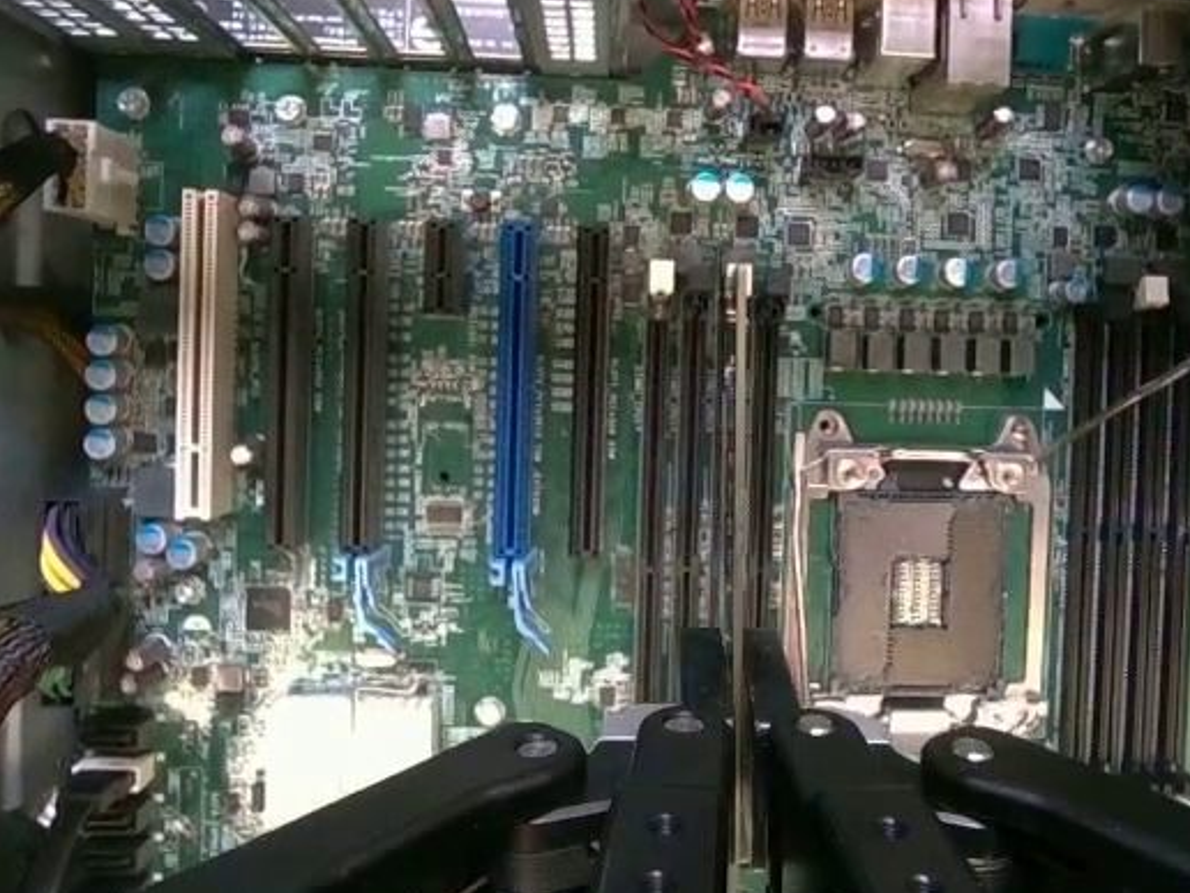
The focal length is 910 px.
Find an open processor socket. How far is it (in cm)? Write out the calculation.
Location: (932, 559)
Edges: (786, 578), (1047, 584)
Size in the image = sqrt((1047 - 786)^2 + (584 - 578)^2) = 261 px
True size ≈ 7.7 cm
Depth = focal length * true size / size in the image = 910 * 7.7 / 261 = 26.8 cm
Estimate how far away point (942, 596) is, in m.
0.26
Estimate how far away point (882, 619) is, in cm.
25.8
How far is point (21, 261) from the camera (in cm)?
22.9
